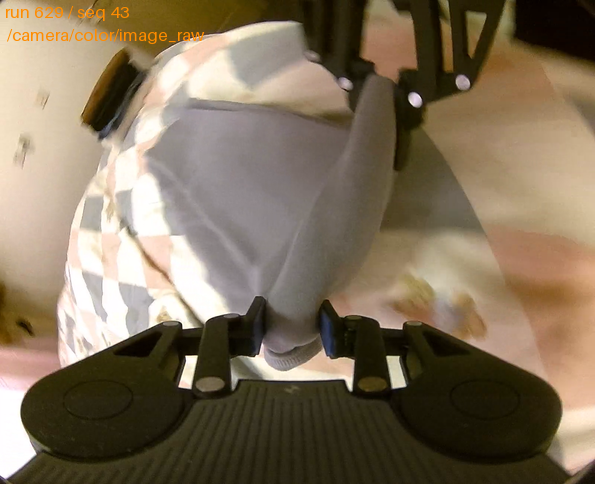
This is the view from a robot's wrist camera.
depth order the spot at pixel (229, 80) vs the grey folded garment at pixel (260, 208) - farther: spot at pixel (229, 80)
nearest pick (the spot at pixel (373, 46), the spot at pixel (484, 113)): spot at pixel (484, 113)
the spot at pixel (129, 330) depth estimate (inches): 15.9
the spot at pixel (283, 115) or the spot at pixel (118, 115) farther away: spot at pixel (118, 115)
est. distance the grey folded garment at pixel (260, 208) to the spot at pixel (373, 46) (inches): 6.8
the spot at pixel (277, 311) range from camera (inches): 4.7
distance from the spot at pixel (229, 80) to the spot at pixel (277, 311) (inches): 13.1
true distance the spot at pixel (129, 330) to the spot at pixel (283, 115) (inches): 16.7
